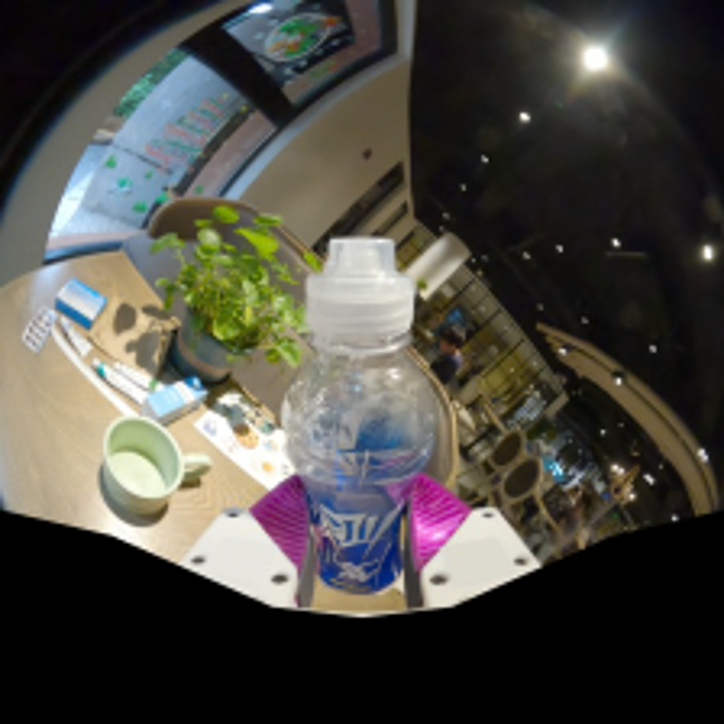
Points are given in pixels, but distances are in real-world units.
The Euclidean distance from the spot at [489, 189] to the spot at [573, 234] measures one hundred seventeen centimetres.
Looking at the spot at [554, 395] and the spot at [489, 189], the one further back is the spot at [554, 395].
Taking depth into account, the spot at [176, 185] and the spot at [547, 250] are three hundred eighty-six centimetres apart.
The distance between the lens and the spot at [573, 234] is two hundred fifteen centimetres.
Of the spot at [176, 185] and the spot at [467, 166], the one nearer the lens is the spot at [176, 185].
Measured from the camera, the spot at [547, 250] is two hundred eighty-four centimetres away.
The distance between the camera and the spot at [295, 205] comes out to two hundred eleven centimetres.
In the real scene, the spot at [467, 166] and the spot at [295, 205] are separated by two hundred eight centimetres, point to point.
